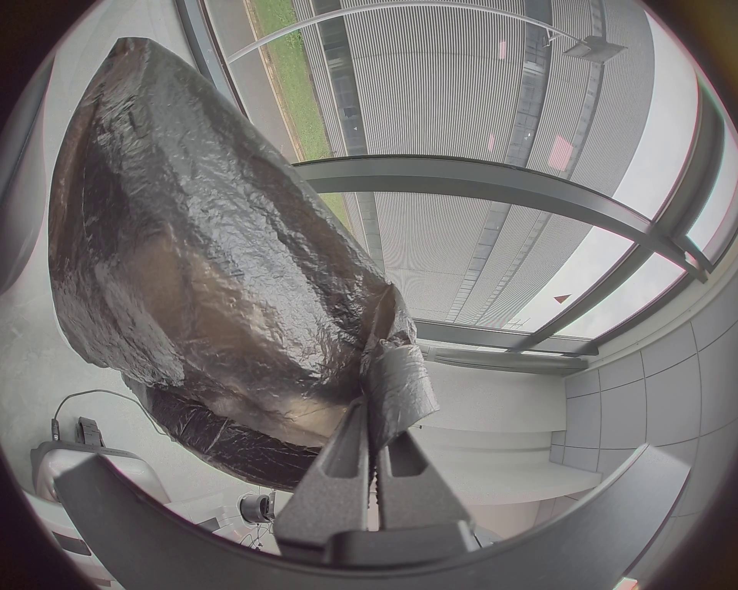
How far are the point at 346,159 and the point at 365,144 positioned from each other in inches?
3.90

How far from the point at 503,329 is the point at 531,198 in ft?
4.798

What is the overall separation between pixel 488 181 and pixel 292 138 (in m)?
0.770

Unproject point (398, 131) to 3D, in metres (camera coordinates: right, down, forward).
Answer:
(0.106, -0.582, 0.567)

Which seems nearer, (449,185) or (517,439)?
(449,185)

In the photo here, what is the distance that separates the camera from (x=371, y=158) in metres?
0.665

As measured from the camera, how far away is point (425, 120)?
507mm

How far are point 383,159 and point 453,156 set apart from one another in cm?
26.0

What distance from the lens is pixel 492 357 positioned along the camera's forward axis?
1968 mm

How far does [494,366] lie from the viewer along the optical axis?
1.984m

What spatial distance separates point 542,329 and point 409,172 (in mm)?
1909

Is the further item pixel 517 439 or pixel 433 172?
pixel 517 439

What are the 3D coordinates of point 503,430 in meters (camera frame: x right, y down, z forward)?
(1.559, 1.540, 1.745)

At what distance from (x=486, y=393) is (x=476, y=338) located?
2.553ft

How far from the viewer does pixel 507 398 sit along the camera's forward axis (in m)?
1.870

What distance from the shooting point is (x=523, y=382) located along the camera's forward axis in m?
1.881

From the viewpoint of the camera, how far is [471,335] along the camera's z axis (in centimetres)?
175.0

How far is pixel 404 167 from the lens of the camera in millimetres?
608

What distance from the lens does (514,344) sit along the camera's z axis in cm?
177.8

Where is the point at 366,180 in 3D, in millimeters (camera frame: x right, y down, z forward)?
(-6, -406, 634)
